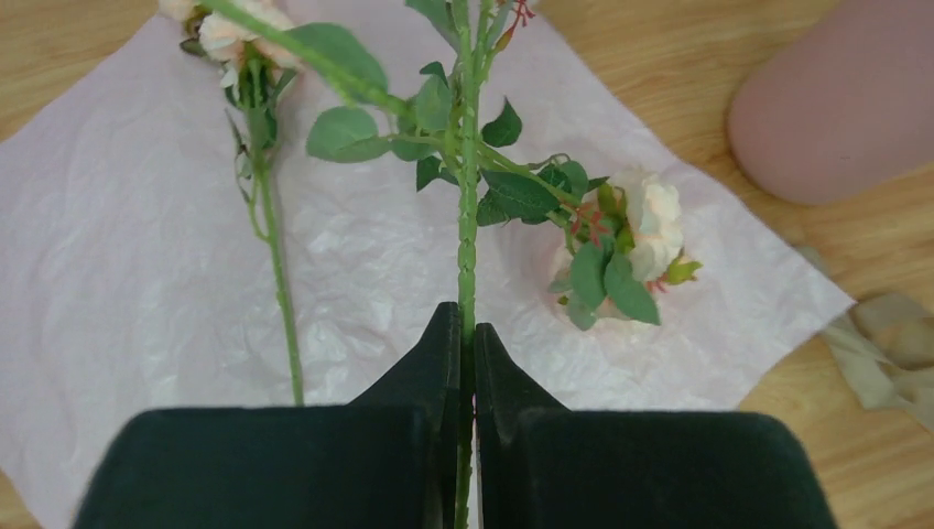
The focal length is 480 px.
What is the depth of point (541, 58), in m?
0.393
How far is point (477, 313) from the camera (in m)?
0.358
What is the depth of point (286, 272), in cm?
36.5
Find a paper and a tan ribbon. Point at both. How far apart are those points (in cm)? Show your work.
Paper: pixel (141, 322), depth: about 35.7 cm
Tan ribbon: pixel (880, 336), depth: about 36.1 cm
Difference in the image plane: about 56.5 cm
Depth difference = 36.1 - 35.7 = 0.4 cm
Distance = sqrt(difference in the image plane^2 + depth difference^2) = sqrt(56.5^2 + 0.4^2) = 56.5 cm
